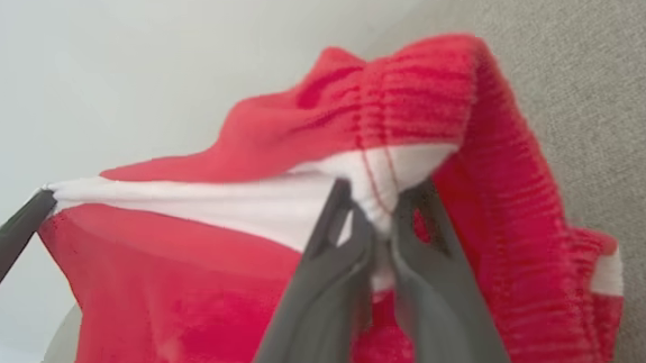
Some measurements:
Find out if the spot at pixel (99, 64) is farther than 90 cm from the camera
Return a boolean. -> false
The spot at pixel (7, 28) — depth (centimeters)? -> 51.5 cm
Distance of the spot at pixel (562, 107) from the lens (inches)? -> 6.3 in
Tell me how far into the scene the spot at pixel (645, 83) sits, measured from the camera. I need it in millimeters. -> 140 mm
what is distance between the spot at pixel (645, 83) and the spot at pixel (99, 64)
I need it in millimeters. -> 511 mm
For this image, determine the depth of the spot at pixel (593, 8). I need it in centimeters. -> 16.5 cm
